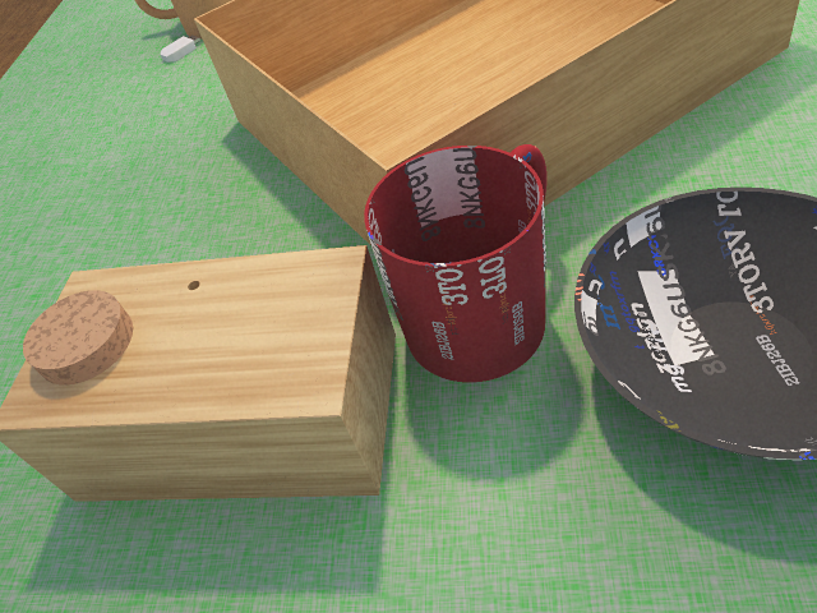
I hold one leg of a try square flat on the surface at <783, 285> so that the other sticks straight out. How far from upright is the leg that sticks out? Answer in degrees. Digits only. 33
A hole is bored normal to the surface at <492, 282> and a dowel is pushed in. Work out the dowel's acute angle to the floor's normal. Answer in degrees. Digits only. 89
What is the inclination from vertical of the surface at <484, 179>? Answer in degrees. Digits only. 1
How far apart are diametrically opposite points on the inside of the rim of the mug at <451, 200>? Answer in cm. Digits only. 8
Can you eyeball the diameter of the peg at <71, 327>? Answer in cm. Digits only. 5
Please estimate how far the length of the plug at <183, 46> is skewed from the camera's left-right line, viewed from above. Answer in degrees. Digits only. 47
